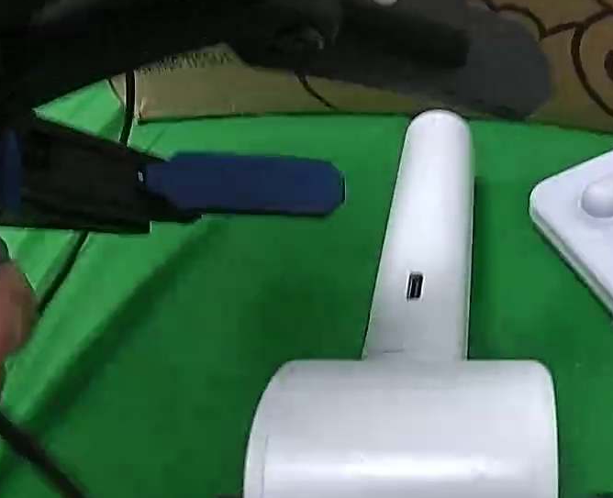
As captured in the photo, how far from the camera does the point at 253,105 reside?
0.286m

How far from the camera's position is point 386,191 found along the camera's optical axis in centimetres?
21.2

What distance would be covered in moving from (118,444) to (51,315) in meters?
0.088

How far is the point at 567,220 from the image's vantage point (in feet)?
0.544

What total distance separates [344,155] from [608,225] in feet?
0.372

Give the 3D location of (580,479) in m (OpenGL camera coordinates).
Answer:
(0.067, -0.056, -0.119)

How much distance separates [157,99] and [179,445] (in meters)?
0.216

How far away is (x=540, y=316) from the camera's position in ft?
0.504

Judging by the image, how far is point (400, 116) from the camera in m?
0.245

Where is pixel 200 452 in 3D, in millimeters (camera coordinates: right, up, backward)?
(-34, -61, -163)

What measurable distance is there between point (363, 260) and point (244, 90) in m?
0.136

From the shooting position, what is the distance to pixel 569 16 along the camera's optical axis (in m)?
0.182

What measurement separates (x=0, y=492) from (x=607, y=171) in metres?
0.255

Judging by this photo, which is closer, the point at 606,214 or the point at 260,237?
the point at 606,214

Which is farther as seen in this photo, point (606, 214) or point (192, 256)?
point (192, 256)

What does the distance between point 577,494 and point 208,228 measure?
171 millimetres

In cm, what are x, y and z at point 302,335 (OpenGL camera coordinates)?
(-0.1, -2.7, -17.9)

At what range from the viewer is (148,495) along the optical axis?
15.9 centimetres

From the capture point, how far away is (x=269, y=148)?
26.0 cm

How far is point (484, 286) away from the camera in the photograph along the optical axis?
0.168m
